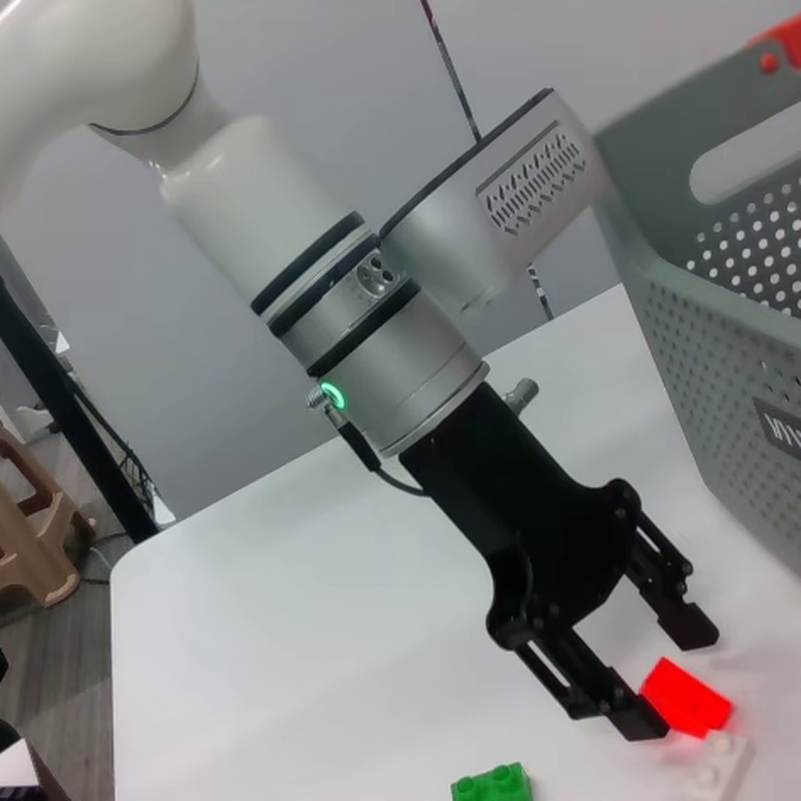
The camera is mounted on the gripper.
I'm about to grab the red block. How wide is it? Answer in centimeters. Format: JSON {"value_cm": 2.1}
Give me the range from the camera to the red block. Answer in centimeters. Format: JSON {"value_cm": 41.5}
